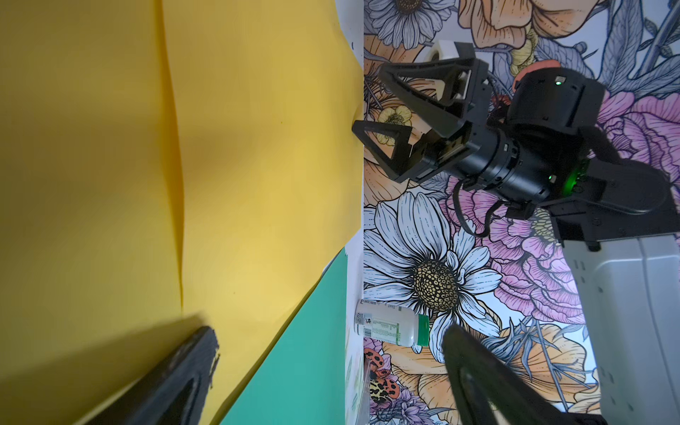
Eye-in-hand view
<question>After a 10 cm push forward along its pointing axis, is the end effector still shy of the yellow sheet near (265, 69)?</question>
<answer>no</answer>
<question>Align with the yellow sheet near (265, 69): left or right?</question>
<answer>left</answer>
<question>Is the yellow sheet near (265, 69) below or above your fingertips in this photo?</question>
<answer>above</answer>
